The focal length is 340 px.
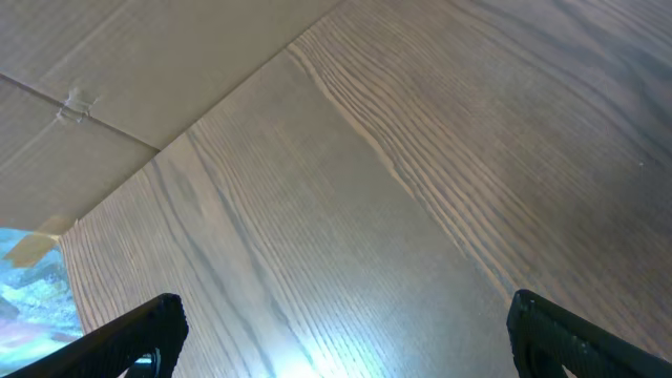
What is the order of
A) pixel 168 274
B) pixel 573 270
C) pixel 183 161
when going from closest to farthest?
pixel 573 270
pixel 168 274
pixel 183 161

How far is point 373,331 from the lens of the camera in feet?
1.129

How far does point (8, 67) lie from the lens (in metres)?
0.338

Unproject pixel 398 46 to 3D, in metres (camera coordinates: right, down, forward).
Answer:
(0.076, -0.183, 0.435)

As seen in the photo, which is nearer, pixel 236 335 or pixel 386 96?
pixel 236 335

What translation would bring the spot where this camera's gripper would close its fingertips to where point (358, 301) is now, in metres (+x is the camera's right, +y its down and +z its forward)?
(0.022, 0.084, 0.262)

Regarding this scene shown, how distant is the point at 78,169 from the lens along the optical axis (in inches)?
18.04

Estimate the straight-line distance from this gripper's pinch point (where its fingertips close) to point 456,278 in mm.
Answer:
273

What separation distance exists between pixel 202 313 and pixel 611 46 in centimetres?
54.4

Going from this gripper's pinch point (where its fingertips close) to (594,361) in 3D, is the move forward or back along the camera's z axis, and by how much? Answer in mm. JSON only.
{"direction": "back", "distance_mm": 37}

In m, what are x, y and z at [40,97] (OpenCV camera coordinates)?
(-0.329, -0.102, 0.372)

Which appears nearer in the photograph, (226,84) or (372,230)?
(372,230)

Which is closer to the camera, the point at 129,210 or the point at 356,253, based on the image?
the point at 356,253

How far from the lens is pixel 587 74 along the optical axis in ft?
1.163

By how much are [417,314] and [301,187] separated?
0.636ft

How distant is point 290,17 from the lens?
467 millimetres

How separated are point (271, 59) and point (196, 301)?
1.133 feet

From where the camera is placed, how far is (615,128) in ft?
1.086

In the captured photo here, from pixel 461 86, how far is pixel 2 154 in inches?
21.24

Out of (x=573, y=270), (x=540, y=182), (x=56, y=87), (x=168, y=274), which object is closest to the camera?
(x=573, y=270)

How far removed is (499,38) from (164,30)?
0.391m

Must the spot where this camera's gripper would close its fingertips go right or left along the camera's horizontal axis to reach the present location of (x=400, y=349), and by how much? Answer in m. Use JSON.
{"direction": "right", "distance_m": 0.061}

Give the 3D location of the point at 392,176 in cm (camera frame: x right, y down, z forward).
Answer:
(6.1, -1.4, 38.7)

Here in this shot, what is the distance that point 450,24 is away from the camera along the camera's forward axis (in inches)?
16.59

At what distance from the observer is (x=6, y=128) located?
37.6cm

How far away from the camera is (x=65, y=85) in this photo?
1.239 feet

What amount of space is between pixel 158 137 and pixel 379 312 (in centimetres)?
39.0
